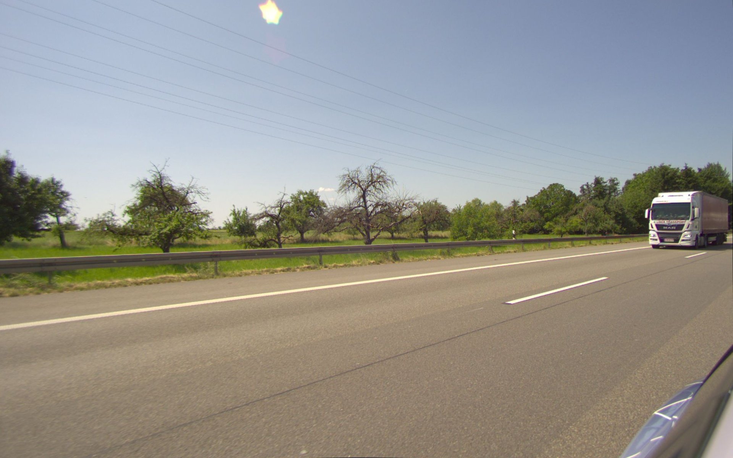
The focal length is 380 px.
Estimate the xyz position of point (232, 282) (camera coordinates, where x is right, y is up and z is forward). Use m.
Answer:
(-3.43, -1.47, 10.05)

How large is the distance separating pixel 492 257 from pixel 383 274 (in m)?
8.39

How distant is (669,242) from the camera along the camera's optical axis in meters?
26.4

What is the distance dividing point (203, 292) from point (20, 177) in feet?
69.8

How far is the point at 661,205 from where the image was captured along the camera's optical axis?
26992mm

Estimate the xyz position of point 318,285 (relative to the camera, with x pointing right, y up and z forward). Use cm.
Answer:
(-107, -147, 953)

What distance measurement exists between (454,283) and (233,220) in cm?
4706

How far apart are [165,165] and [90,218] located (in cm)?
571

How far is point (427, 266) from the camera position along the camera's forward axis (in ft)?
45.3

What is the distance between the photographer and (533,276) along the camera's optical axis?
1130cm

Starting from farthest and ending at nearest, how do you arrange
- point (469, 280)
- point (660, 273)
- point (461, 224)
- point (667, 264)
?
point (461, 224), point (667, 264), point (660, 273), point (469, 280)

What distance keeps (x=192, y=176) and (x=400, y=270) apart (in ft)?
66.6

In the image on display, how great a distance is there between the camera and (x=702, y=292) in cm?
844

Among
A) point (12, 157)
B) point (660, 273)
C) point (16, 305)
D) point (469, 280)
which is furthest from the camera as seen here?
point (12, 157)

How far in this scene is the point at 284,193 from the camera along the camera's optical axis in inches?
1294

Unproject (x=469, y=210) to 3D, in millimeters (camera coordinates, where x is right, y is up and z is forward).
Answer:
(14341, 1840, 50538)

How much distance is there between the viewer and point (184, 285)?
9547 millimetres

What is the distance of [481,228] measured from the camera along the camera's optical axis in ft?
162

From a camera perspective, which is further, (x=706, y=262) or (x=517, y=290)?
(x=706, y=262)

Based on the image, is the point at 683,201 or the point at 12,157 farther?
the point at 683,201

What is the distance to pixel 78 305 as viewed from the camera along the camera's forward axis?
7.14m

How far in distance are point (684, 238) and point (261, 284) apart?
95.7ft

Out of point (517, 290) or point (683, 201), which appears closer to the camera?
point (517, 290)
